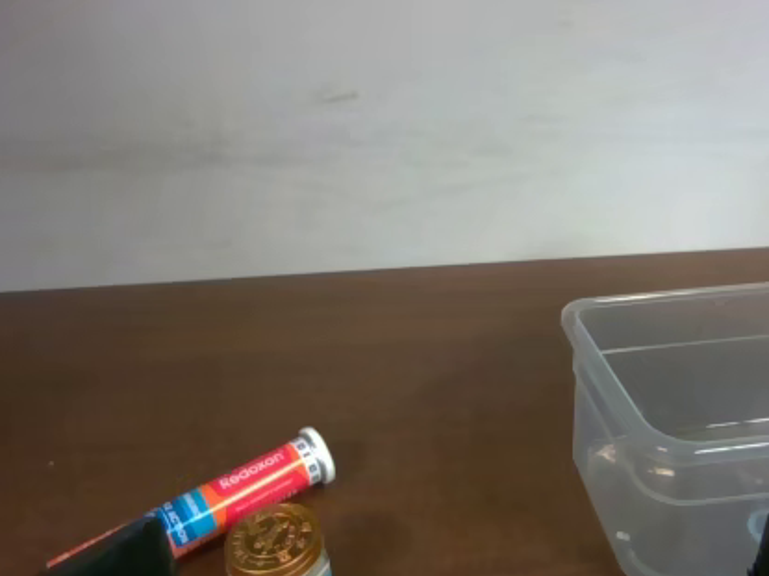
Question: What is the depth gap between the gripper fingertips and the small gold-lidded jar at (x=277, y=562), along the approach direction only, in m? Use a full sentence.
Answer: Along the gripper's pointing direction, the small gold-lidded jar at (x=277, y=562) lies ahead of the fingertips by 0.106 metres.

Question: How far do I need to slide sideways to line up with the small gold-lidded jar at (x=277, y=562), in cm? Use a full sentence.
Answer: Laterally, the small gold-lidded jar at (x=277, y=562) lies away from the gripper tips by 7.8 centimetres to the left.

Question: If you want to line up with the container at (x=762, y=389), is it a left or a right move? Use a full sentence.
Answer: To center on the container at (x=762, y=389), the arm must translate right.

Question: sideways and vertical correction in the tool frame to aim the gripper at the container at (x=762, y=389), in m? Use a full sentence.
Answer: To center the container at (x=762, y=389) on the tool axis, the gripper moves 0.182 metres to the right and 0.124 metres down.

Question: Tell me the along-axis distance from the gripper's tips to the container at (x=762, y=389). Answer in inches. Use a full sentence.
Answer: Along the tool axis, the container at (x=762, y=389) sits beyond the tool tip by 9.9 inches.

